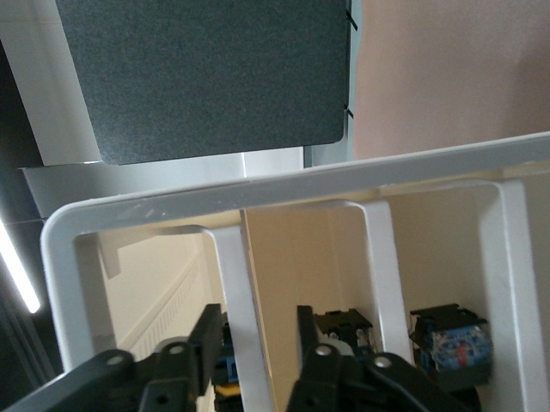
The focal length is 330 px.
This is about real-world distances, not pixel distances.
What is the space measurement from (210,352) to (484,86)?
0.304m

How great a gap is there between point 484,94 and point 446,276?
6.93 inches

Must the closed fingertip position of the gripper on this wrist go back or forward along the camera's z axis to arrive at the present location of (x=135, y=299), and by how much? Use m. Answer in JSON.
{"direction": "forward", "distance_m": 0.020}

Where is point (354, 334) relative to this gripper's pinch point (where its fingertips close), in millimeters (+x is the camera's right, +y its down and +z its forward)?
(55, 10, 27)

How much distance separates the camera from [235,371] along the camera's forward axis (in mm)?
192

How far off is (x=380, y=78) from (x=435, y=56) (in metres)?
0.134

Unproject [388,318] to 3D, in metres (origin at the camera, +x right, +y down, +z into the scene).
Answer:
(0.051, 0.050, 0.153)

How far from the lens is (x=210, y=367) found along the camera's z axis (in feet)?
0.457

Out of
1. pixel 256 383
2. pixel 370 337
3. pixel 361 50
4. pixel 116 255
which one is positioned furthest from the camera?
pixel 361 50

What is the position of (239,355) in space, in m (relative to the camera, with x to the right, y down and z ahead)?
(-0.016, 0.062, 0.141)

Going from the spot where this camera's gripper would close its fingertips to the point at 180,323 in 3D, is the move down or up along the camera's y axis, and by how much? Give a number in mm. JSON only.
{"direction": "down", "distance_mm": 30}

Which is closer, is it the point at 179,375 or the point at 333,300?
the point at 179,375

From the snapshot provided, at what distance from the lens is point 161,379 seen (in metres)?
0.094

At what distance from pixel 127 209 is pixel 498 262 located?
179mm

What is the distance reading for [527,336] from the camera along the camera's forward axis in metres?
0.162

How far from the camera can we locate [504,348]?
0.576 feet

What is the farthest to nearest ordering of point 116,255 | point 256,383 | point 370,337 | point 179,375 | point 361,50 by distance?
1. point 361,50
2. point 370,337
3. point 116,255
4. point 256,383
5. point 179,375

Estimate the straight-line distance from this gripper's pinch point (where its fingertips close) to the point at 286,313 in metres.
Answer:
0.060

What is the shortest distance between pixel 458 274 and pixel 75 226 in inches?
8.21

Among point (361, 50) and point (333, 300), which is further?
point (361, 50)

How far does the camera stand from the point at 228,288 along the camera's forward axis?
0.138 meters

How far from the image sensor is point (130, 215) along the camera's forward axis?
0.423ft

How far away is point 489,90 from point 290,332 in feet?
0.849

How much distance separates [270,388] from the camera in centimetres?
14.3

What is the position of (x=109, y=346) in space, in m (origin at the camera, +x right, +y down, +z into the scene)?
(-0.072, 0.059, 0.142)

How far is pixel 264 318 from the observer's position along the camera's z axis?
213 mm

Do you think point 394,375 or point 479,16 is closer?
point 394,375
